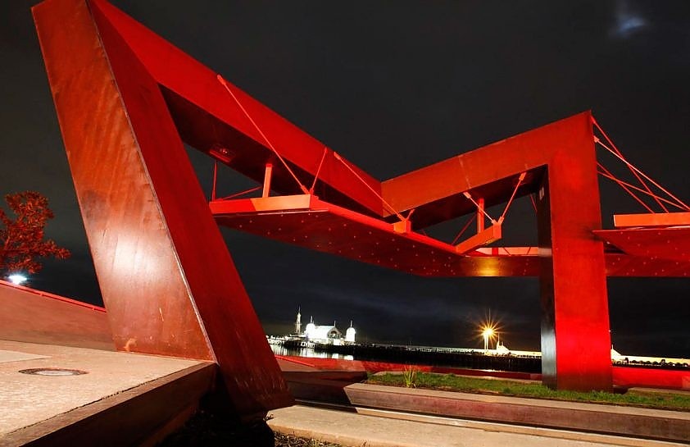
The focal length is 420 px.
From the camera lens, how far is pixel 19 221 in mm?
19016

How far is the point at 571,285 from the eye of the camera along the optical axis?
9.48 metres

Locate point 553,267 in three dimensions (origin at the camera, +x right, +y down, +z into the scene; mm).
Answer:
(4829, 1025, 9633)

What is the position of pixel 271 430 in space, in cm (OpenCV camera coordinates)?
(-74, 209, 420)

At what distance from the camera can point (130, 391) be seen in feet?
7.40

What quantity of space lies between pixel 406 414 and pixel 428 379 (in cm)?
353

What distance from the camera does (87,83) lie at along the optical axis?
17.9ft

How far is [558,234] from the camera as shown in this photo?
385 inches

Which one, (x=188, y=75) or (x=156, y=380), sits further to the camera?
(x=188, y=75)

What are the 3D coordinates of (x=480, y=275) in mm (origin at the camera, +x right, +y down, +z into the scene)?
(4671, 1778, 14328)

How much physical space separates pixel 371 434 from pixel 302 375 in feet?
21.7

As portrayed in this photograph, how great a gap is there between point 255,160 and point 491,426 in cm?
695

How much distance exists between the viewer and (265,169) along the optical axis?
9898 mm

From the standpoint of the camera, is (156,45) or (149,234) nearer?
(149,234)

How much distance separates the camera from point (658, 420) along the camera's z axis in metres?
6.09

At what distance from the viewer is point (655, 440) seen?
5.73 metres

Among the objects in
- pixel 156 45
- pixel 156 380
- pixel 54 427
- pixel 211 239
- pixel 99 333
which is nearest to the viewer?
pixel 54 427

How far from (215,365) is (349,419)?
6.15 ft

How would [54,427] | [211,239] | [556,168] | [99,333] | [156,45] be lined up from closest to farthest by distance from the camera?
[54,427] → [211,239] → [156,45] → [99,333] → [556,168]

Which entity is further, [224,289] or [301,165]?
[301,165]

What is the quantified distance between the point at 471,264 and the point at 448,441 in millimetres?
9010

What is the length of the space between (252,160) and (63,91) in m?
4.19

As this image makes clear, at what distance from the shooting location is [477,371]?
13531 mm
